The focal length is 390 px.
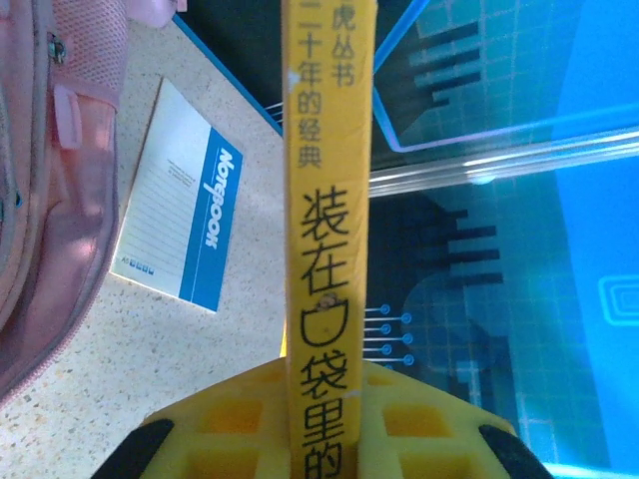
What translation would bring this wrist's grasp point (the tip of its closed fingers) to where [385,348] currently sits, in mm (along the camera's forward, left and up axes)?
(622, -121, -168)

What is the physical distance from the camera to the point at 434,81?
1.765 ft

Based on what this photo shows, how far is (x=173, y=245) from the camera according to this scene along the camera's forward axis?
36.2cm

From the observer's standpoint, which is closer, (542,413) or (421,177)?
(542,413)

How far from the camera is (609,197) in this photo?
0.641 meters

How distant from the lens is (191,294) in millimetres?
377

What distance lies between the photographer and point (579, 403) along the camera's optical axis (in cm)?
58.0

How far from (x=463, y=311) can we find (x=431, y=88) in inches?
14.93

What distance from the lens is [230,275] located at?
442mm

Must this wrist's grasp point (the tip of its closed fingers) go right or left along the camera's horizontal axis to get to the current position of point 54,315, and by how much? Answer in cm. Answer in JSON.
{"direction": "left", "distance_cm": 12.7}

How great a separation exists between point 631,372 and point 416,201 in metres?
0.432

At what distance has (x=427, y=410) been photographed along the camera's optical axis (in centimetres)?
7.0

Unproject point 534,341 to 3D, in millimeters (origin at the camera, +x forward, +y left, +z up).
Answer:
(626, -350, -167)

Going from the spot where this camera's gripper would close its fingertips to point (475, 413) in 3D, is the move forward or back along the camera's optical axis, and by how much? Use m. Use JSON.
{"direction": "back", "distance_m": 0.027}

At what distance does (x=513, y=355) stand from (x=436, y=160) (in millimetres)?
370

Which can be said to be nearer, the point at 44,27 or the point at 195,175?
the point at 44,27

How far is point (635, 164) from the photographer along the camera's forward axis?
2.094 ft

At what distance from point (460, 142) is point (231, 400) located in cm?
69.5

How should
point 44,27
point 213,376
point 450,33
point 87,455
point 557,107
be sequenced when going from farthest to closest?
1. point 557,107
2. point 450,33
3. point 213,376
4. point 87,455
5. point 44,27

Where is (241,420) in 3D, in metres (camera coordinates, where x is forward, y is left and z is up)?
(0.071, 0.014, -0.033)

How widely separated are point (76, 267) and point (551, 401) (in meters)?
0.669

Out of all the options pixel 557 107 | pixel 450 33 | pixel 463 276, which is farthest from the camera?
pixel 463 276

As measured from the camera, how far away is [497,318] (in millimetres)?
658

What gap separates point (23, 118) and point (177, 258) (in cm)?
19.4

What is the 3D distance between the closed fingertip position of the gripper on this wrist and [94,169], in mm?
208

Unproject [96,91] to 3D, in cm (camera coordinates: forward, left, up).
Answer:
(24.1, 14.0, 9.3)
